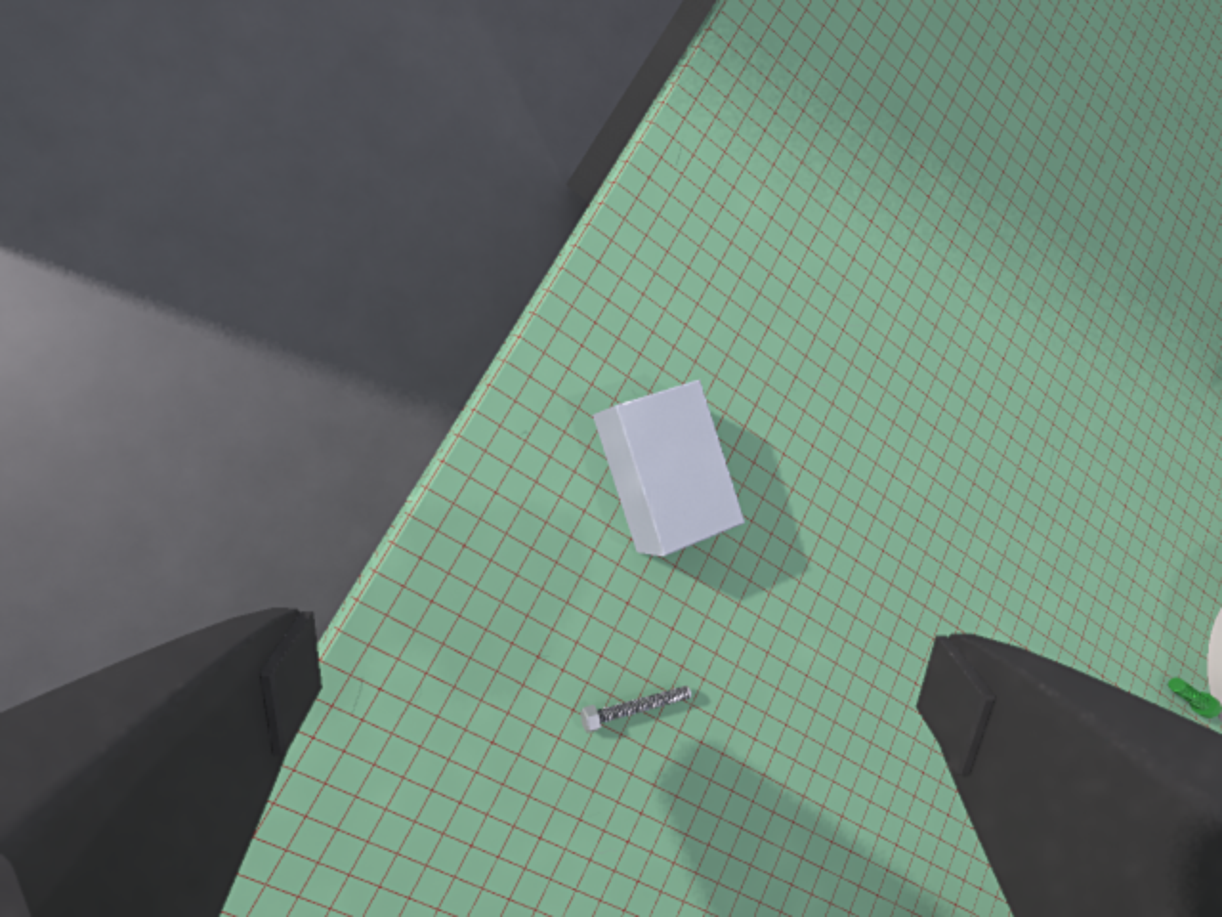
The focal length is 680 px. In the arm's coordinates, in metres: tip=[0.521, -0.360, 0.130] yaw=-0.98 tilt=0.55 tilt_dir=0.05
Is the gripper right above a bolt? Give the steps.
Bolt: pixel (631, 707)
Where the gripper would land: (529, 604)
Gap right in the picture ≈ 0.029 m
Gap up in the picture ≈ -0.028 m
Picture right, in the arm's axes = (cos(yaw), sin(yaw)) = (cos(-0.98), sin(-0.98)) = (0.557, -0.830)
Picture up, in the arm's axes = (-sin(yaw), cos(yaw)) = (0.830, 0.557)
Move = gap right * picture right + gap up * picture up = 0.029 * (0.557, -0.830) + (-0.028) * (0.830, 0.557) = (-0.007, -0.040) m
Goal = tip + move = (0.521, -0.360) + (-0.007, -0.040) = (0.514, -0.400) m
Distance to move = sqrt((-0.007)^2 + (-0.040)^2) = 0.041 m
Lined up (within 0.02 m)? 0.041 >= 0.02, so no
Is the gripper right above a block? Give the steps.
Block: pixel (669, 469)
Where the gripper would land: (529, 604)
Gap right in the picture ≈ 0.031 m
Gap up in the picture ≈ 0.038 m
Picture right, in the arm's axes = (cos(yaw), sin(yaw)) = (cos(-0.98), sin(-0.98)) = (0.557, -0.830)
Picture up, in the arm's axes = (-sin(yaw), cos(yaw)) = (0.830, 0.557)
Move = gap right * picture right + gap up * picture up = 0.031 * (0.557, -0.830) + 0.038 * (0.830, 0.557) = (0.049, -0.005) m
Goal = tip + move = (0.521, -0.360) + (0.049, -0.005) = (0.570, -0.365) m
Distance to move = sqrt(0.049^2 + (-0.005)^2) = 0.049 m
Lined up (within 0.02 m)? 0.049 >= 0.02, so no
